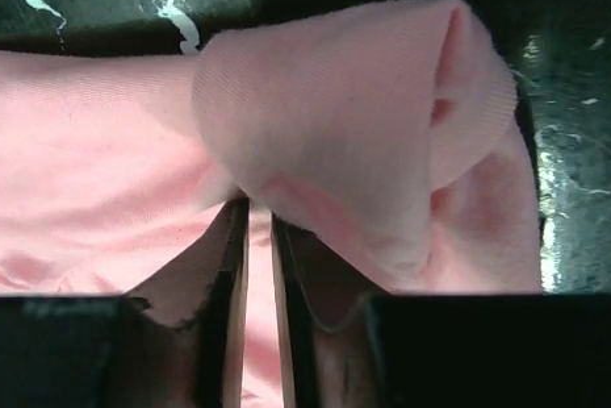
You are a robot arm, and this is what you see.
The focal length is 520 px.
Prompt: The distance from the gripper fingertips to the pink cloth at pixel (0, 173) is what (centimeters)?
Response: About 8.2 cm.

